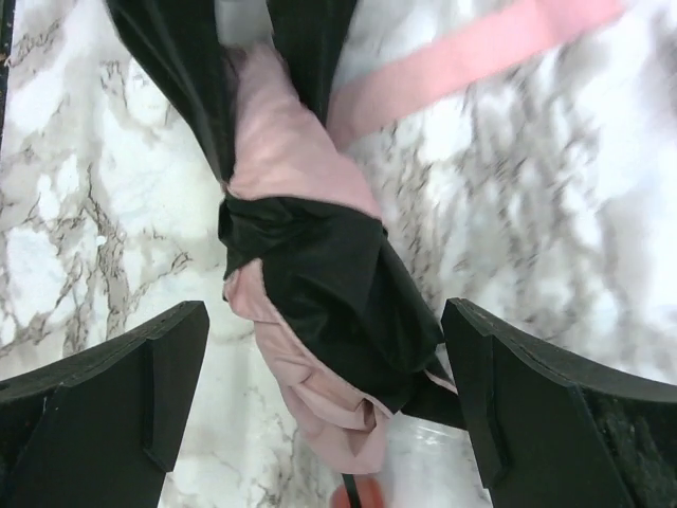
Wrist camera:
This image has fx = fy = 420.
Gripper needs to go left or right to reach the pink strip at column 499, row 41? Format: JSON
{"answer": "right"}
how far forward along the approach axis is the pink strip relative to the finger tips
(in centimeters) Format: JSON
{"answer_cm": 13.7}
